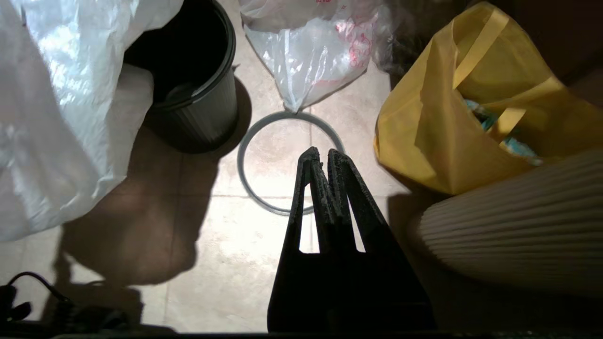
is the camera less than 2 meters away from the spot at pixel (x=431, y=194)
yes
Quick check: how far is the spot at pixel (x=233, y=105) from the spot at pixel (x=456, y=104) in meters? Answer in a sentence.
In the real scene, the spot at pixel (x=233, y=105) and the spot at pixel (x=456, y=104) are separated by 0.436 meters, point to point.
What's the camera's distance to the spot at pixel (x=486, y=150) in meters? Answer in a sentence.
Measured from the camera, the spot at pixel (x=486, y=150) is 0.423 meters away.
